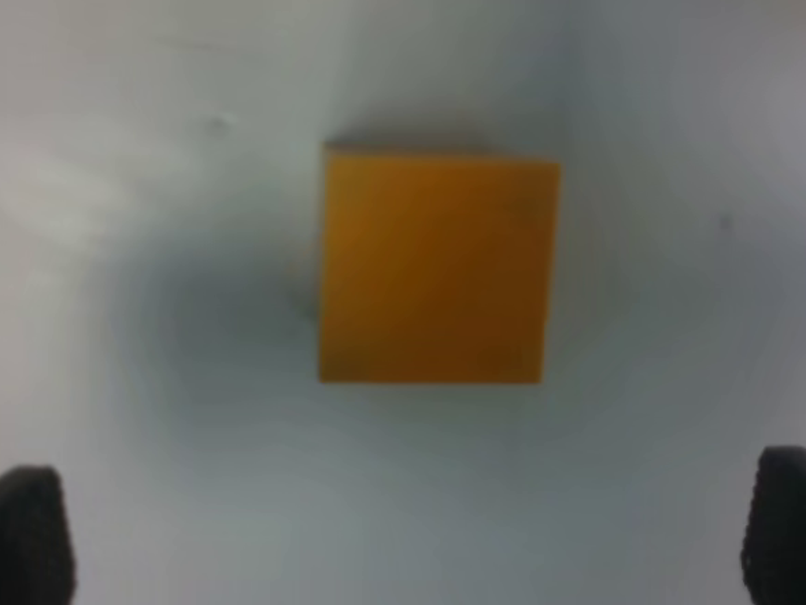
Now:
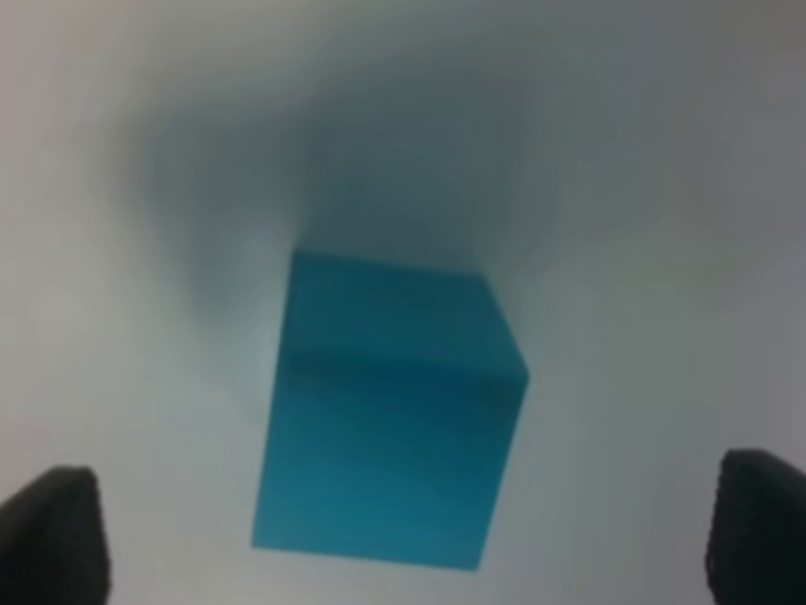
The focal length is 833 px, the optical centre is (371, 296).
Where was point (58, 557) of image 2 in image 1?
on the gripper
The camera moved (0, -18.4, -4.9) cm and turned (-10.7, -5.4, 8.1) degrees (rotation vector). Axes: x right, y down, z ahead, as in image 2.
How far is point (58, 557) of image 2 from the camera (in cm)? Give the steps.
Same point in image 1: it moves with the camera, so can't triangulate
Depth by eye ≈ 10.4 cm
